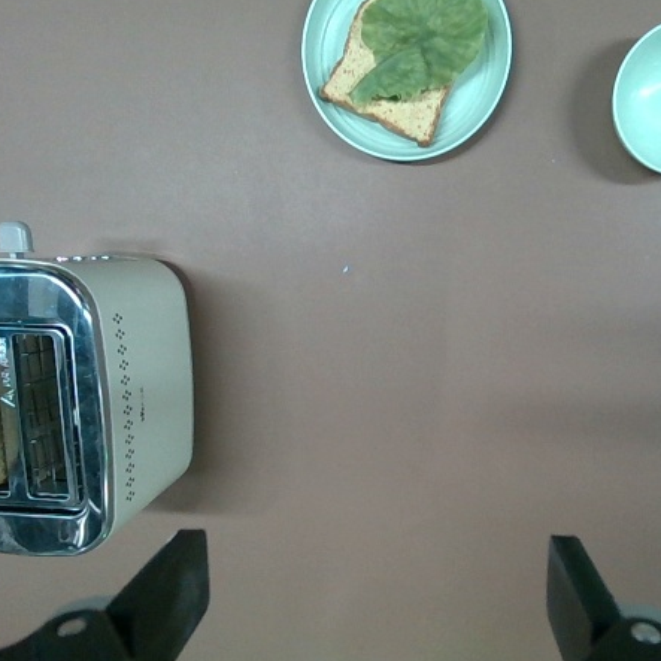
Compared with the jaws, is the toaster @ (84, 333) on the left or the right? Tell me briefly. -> The toaster is positioned to the gripper's left.
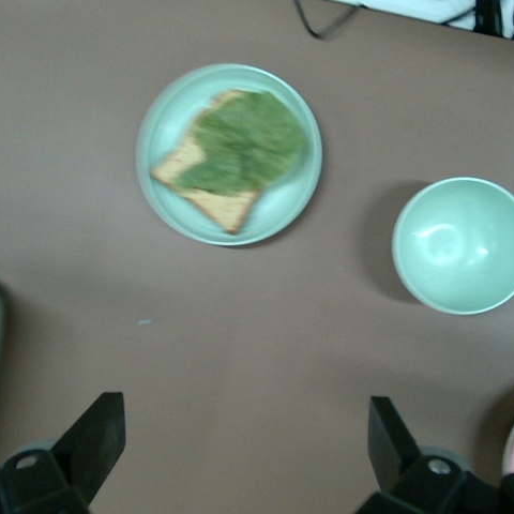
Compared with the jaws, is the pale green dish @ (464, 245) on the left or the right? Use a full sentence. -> The pale green dish @ (464, 245) is positioned to the gripper's right.
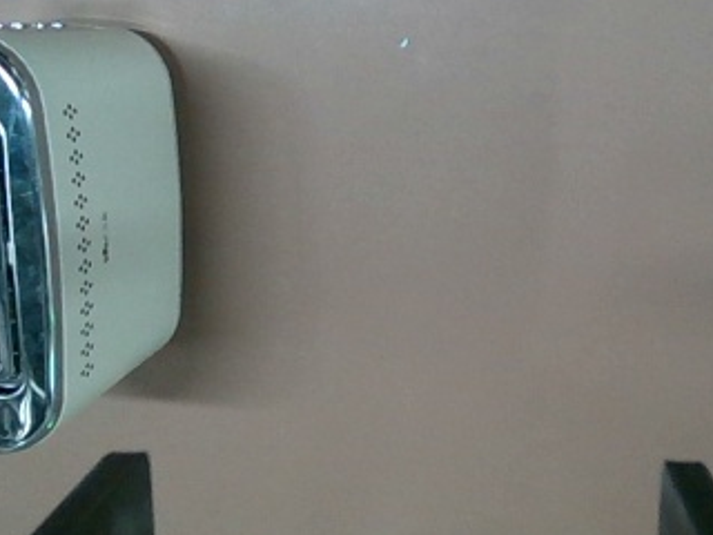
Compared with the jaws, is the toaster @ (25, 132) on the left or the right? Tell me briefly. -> The toaster is positioned to the gripper's left.
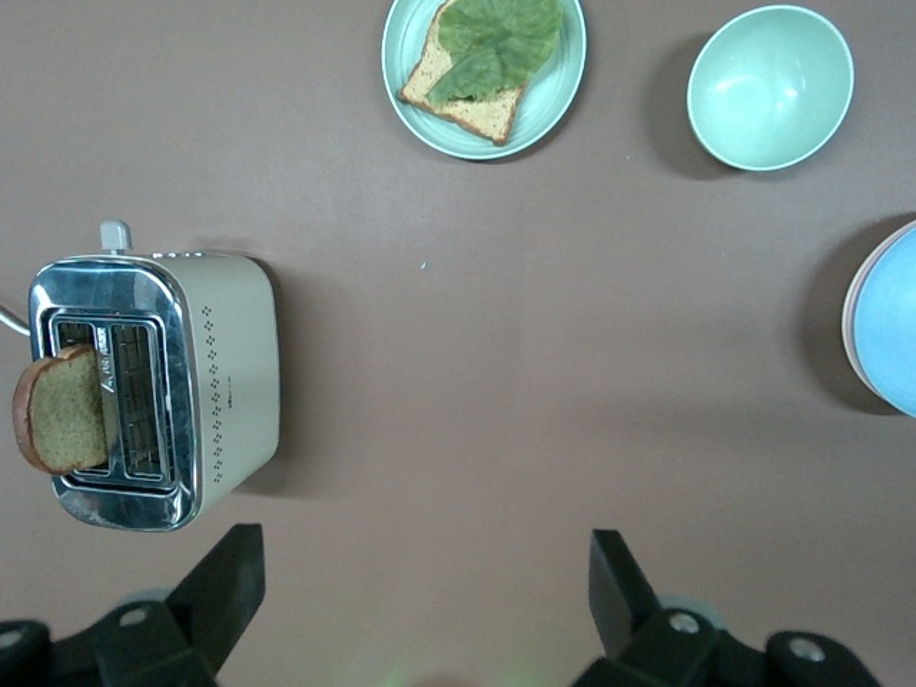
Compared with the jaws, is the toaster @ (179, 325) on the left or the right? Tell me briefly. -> The toaster is positioned to the gripper's left.
